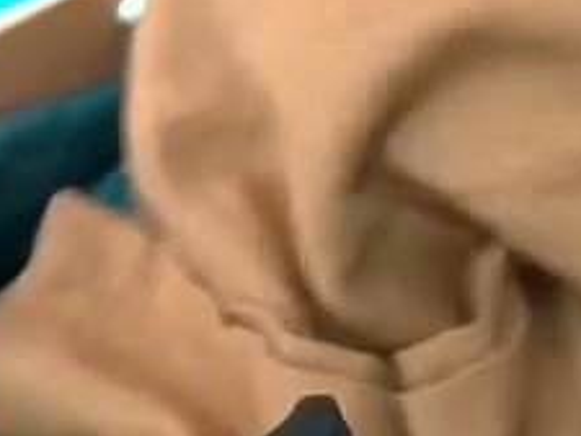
depth reading for pixel (192, 238)	15.4 centimetres
camera-nearest of pixel (29, 305) and the rust-orange towel at (406, 132)	The rust-orange towel at (406, 132)
depth reading for pixel (19, 83)	19.2 centimetres
depth order pixel (96, 117) vs pixel (313, 16) - farther	Pixel (96, 117)
the rust-orange towel at (406, 132) → pixel (19, 83) length	9.7 centimetres
